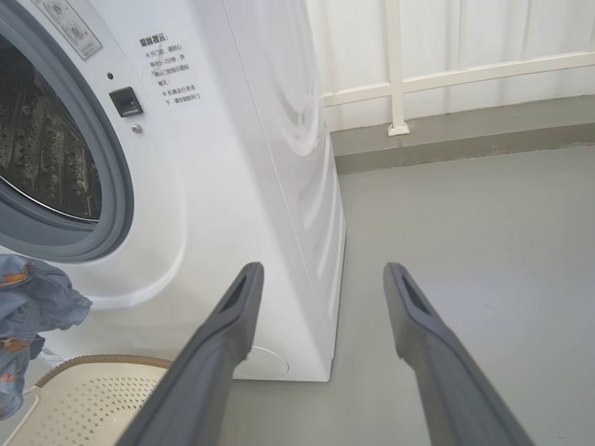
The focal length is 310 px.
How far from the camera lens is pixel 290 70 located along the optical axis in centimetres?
35.8

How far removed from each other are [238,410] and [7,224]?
1.430 ft

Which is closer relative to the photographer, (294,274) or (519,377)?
(294,274)

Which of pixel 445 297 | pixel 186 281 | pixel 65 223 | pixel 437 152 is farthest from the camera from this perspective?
pixel 437 152

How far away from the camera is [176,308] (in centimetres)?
40.4

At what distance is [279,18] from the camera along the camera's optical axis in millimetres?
331

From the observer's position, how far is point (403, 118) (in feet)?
3.095

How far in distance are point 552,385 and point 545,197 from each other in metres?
0.466

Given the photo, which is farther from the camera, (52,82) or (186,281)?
(186,281)

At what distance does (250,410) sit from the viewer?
482 millimetres

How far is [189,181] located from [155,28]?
0.117 meters

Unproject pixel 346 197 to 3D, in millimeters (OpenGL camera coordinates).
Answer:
(145, 75, -894)

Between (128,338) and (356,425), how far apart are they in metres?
0.366

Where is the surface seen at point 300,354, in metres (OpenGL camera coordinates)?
(0.005, -0.180, -0.418)

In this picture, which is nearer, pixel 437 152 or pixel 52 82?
pixel 52 82

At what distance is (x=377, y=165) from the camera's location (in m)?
0.951

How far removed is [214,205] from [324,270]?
24.6 cm

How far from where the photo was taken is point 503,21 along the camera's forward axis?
0.767 metres

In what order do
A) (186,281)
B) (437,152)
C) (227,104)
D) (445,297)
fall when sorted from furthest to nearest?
1. (437,152)
2. (445,297)
3. (186,281)
4. (227,104)

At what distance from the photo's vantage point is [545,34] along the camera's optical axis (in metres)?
0.769

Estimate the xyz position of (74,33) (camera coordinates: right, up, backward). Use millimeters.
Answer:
(-173, 148, -235)

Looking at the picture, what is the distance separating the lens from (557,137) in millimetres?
797

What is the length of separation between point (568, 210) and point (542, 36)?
0.524 meters
